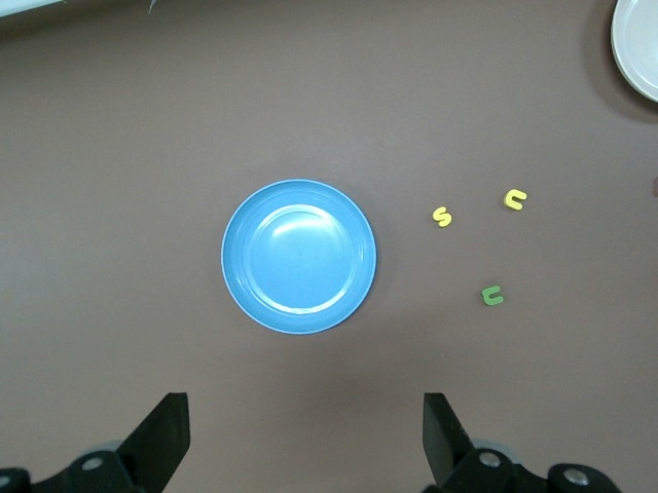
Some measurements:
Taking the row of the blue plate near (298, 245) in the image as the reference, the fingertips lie below it.
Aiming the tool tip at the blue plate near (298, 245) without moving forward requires 35 mm to the left and 37 mm up.
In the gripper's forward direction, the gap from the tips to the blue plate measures 365 mm.
